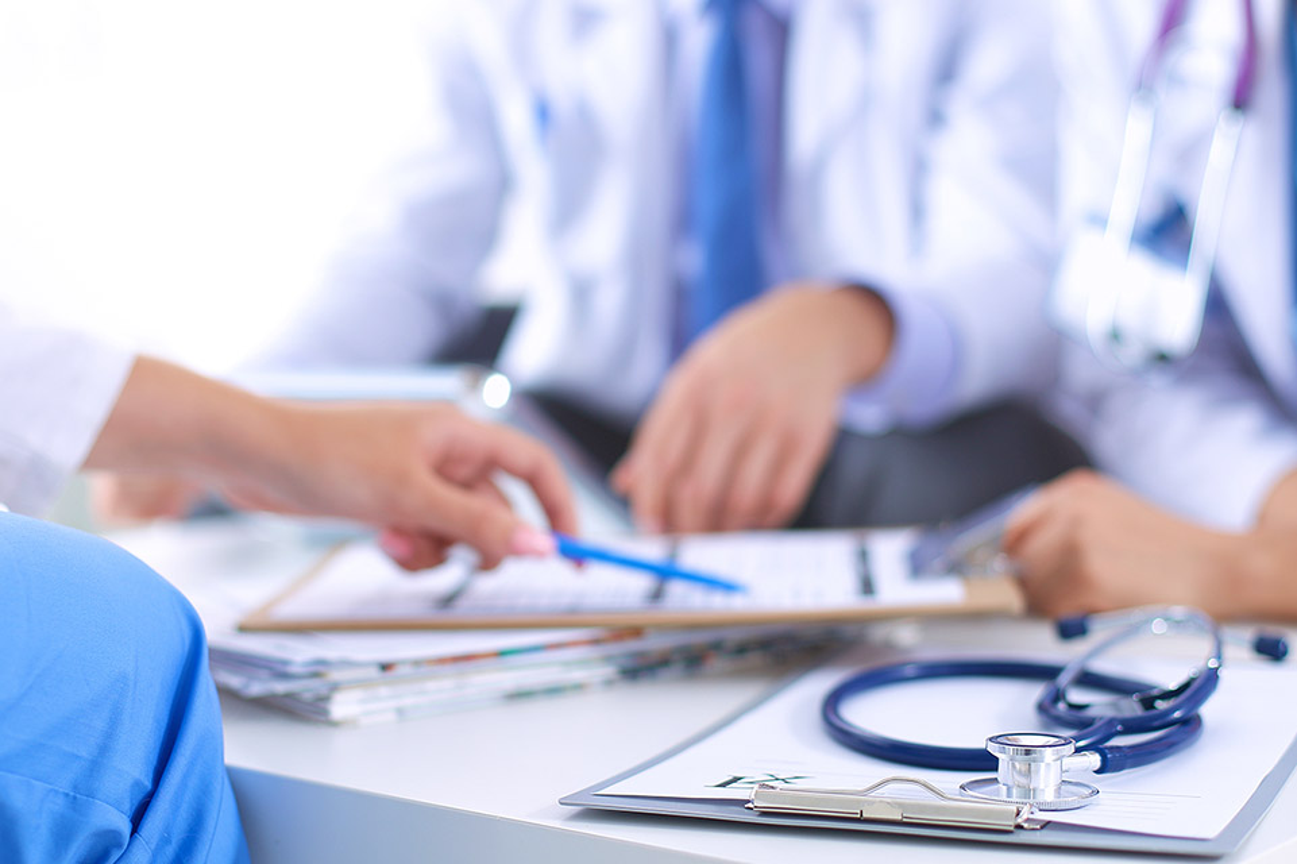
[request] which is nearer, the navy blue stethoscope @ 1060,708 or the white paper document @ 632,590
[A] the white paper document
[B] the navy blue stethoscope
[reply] [B] the navy blue stethoscope
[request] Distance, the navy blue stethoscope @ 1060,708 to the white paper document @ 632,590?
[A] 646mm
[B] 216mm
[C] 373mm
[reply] [B] 216mm
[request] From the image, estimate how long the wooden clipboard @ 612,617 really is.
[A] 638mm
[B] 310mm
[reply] [B] 310mm
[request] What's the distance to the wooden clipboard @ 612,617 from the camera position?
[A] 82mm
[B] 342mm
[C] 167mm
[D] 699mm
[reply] [D] 699mm
